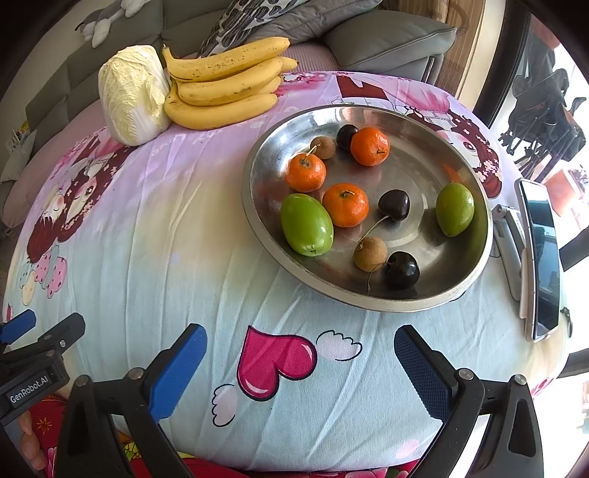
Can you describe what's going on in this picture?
A dark gripper with blue pads reaches in from the bottom toward a covered table. A wide, shallow metal bowl holds small orange, green, brown and dark fruits, while some bananas and a pale cabbage sit behind it. A phone on a holder is at the right edge, and a sofa is in the background.
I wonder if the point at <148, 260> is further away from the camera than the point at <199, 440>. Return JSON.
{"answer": true}
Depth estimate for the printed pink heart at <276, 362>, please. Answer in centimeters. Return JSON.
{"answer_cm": 14}
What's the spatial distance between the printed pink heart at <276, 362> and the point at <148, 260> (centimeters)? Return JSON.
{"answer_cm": 15}
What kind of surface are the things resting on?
They are on a table covered with a pastel cloth printed with cartoon pictures.
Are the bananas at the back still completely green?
No, the bananas are yellow.
